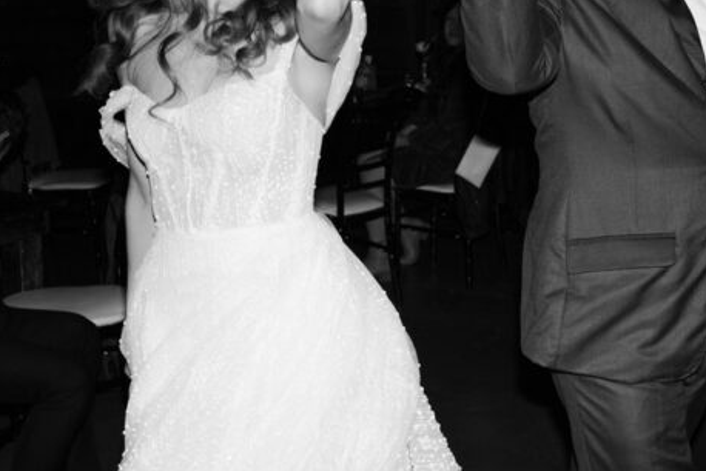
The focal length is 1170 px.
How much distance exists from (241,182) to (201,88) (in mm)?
190

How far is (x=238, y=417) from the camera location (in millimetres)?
2031

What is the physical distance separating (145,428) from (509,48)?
0.92 m

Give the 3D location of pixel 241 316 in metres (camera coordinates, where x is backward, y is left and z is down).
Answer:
(-2.05, 0.19, 0.14)

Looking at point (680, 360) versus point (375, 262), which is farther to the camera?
point (375, 262)

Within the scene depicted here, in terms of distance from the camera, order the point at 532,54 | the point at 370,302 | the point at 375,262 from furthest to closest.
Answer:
the point at 375,262, the point at 370,302, the point at 532,54

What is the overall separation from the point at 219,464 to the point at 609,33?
991 millimetres

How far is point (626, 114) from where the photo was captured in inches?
79.2

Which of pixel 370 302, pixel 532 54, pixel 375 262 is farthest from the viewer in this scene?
pixel 375 262

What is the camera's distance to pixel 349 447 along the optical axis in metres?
2.06

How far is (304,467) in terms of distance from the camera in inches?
79.6

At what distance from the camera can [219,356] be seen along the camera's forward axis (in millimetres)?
2055

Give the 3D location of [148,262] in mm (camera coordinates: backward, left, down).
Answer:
(-2228, 381, 49)

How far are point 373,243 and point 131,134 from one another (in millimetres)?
3818

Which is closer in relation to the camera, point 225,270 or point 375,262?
point 225,270

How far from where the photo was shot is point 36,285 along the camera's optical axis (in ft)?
16.2

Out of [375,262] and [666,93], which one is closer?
[666,93]

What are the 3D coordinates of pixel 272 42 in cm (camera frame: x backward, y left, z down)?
(-204, 14, -34)

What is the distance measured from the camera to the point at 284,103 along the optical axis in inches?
79.7

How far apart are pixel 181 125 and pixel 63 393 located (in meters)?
1.50

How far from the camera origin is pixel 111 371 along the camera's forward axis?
4.72m

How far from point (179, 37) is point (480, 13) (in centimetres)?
66

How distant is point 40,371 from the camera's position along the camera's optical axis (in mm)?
3307
